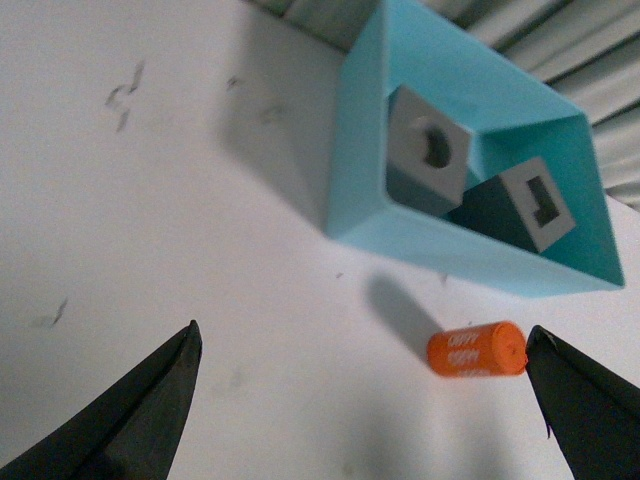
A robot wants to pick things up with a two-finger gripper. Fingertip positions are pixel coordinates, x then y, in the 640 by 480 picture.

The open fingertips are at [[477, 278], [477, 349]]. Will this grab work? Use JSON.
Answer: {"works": false, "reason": "finger_hits_object"}

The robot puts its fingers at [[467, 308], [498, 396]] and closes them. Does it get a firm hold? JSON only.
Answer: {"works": true}

